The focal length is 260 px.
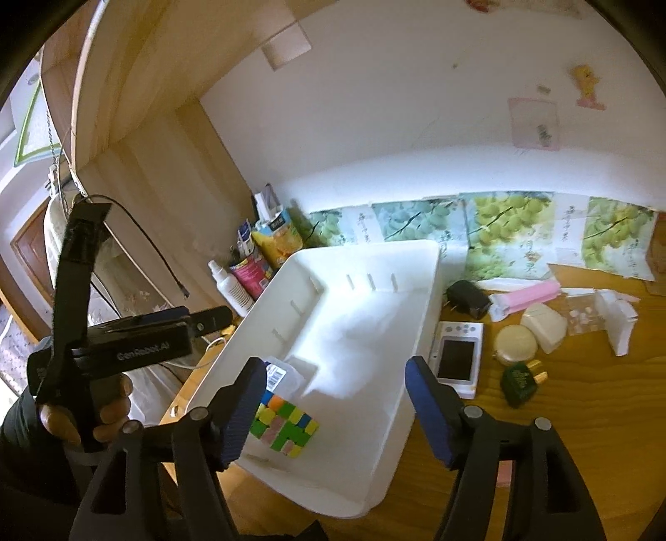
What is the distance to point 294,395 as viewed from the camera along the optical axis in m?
0.325

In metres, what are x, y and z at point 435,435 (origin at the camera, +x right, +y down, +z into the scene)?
(0.033, 0.048, 0.074)

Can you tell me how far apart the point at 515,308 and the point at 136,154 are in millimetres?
636

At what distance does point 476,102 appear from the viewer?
0.723 feet

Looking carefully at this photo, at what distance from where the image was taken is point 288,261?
41.2cm

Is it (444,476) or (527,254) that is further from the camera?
(527,254)

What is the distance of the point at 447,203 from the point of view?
0.346 m

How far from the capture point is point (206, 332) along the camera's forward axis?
17.0cm

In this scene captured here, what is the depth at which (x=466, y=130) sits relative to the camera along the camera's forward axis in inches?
10.11

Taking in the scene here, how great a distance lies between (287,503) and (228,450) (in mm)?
238

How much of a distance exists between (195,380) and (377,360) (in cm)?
35.9

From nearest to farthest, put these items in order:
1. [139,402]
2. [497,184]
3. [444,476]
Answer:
[444,476] → [497,184] → [139,402]

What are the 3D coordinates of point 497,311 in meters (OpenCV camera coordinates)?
(0.202, 0.022, 0.280)

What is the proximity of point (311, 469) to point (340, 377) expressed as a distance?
125 millimetres

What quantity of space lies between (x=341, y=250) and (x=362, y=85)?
0.828 ft

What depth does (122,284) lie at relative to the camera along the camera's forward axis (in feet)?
1.210

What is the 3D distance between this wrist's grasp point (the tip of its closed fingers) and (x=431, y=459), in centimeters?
17.1

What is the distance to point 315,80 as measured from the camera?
28.6 cm

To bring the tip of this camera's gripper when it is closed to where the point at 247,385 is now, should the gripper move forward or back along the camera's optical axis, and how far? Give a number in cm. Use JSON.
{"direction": "back", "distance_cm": 3.7}

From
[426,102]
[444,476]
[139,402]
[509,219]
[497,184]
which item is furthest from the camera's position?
[139,402]

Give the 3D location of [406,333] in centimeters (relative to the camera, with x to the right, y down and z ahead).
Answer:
(9.1, 5.2, 32.5)

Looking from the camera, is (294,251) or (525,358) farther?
(294,251)

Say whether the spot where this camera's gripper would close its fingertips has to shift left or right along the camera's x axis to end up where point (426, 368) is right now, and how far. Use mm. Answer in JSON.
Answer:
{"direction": "right", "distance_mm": 36}

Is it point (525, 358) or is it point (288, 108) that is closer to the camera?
point (525, 358)

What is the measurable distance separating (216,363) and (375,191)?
1.170 ft

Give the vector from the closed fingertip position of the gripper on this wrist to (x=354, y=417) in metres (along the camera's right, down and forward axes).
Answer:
(0.019, 0.104, 0.142)

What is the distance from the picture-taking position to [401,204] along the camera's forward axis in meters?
0.391
